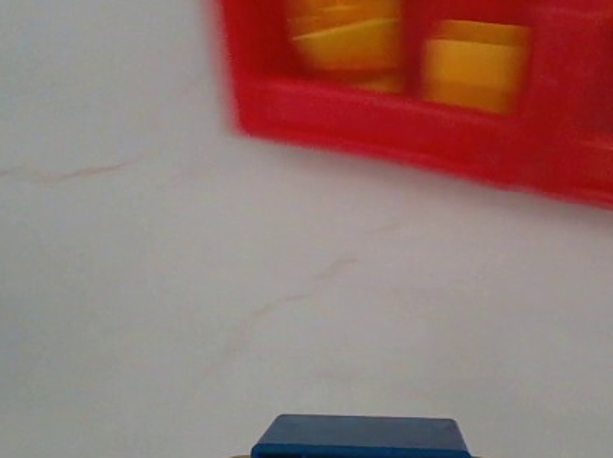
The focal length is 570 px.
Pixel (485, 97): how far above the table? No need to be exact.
3 centimeters

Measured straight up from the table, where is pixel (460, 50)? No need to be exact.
3 centimeters

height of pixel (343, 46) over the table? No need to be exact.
5 centimeters

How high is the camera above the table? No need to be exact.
24 centimeters

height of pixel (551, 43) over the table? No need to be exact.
7 centimeters

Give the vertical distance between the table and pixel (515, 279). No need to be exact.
0 centimeters

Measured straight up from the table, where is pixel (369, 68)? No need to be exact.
3 centimeters

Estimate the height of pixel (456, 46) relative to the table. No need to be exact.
3 centimeters

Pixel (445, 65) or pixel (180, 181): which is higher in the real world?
pixel (445, 65)

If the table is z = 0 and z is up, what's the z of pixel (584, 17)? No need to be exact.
8 centimeters

